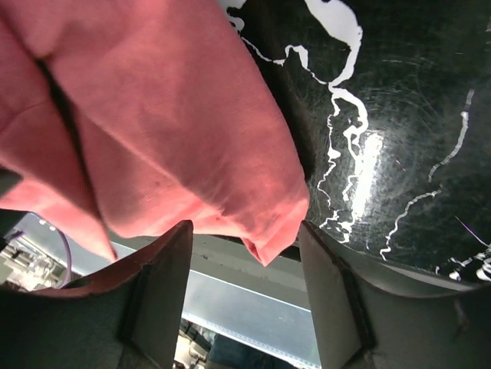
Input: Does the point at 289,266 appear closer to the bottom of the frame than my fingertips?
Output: Yes.
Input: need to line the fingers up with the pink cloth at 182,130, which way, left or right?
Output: Easy: left.
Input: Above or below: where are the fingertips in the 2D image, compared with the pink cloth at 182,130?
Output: The fingertips appear below the pink cloth at 182,130 in the 2D image.
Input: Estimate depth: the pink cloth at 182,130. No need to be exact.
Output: Close to 5 in.
